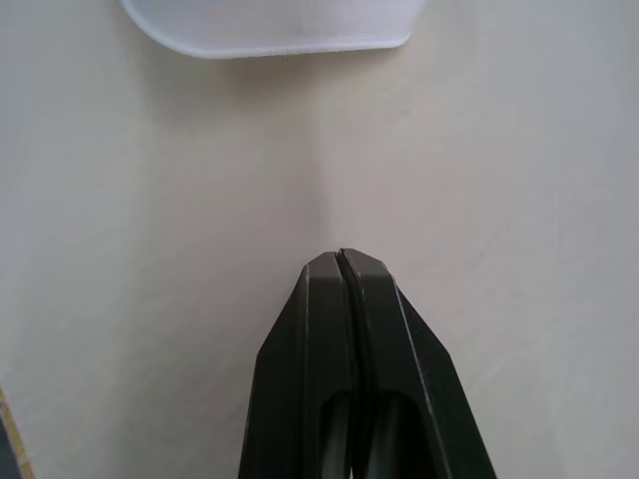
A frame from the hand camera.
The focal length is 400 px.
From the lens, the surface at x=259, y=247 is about 104 millimetres away.
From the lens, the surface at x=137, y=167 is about 113 millimetres away.
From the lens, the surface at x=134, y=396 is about 86 millimetres away.
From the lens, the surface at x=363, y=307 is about 66 millimetres away.
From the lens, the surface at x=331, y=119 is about 121 millimetres away.
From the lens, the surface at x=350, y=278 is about 74 millimetres away.
